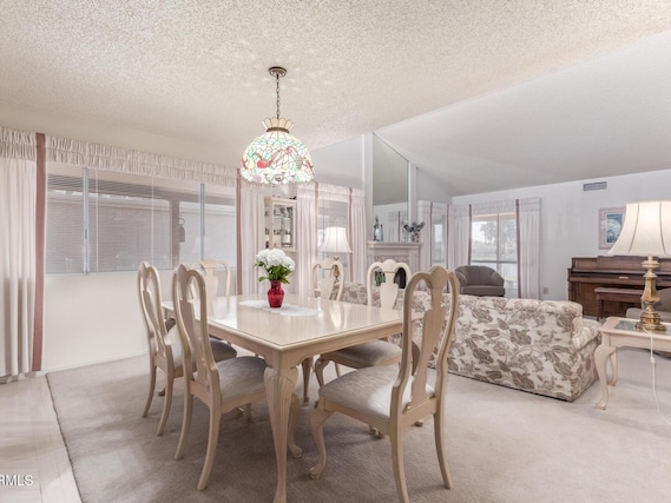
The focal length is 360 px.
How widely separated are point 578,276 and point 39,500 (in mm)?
6896

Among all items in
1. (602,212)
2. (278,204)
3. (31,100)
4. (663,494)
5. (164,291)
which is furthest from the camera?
(602,212)

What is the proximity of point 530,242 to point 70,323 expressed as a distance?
7.26 meters

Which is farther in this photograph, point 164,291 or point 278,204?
point 278,204

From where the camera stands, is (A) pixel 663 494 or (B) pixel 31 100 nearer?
(A) pixel 663 494

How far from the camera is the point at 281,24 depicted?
211 centimetres

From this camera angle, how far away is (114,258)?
361cm

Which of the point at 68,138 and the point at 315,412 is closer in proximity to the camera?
the point at 315,412

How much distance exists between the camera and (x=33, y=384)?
296cm

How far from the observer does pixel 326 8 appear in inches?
78.5

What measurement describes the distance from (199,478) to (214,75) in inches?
102

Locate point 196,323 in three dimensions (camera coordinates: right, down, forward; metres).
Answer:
(-0.67, 0.34, 1.72)

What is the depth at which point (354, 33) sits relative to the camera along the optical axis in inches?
87.6

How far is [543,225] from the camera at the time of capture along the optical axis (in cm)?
696

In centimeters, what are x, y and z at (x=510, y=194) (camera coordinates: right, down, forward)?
(351, -114, 740)

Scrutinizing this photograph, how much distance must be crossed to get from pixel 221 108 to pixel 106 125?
4.16 ft

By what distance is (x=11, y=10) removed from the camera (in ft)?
6.29

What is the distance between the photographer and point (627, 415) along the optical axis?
2.44 metres

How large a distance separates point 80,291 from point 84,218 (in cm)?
70

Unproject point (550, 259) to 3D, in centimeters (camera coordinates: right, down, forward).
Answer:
(400, 16, 688)

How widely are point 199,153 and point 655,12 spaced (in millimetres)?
4049

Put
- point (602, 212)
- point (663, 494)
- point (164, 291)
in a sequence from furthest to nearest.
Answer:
1. point (602, 212)
2. point (164, 291)
3. point (663, 494)

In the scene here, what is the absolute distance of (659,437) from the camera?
7.06ft
